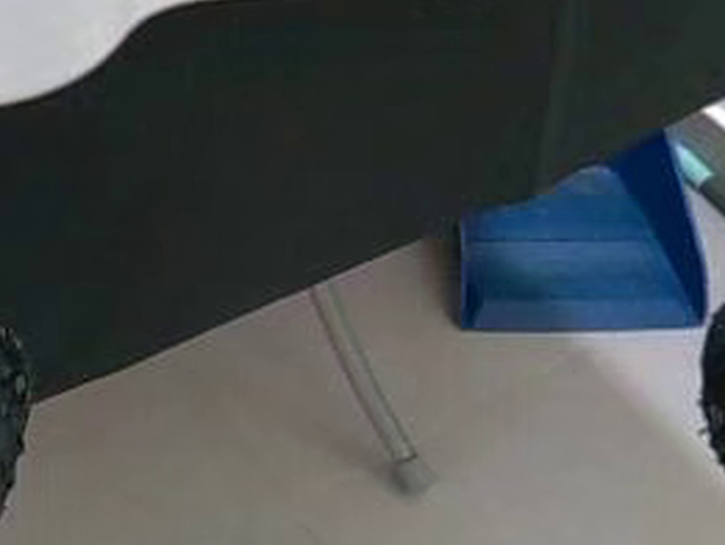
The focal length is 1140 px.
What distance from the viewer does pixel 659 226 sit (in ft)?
3.460

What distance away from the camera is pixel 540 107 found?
1.057 feet

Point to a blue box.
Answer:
(584,257)

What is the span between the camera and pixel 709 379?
103mm

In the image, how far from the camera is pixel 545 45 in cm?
30.6

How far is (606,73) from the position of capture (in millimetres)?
328
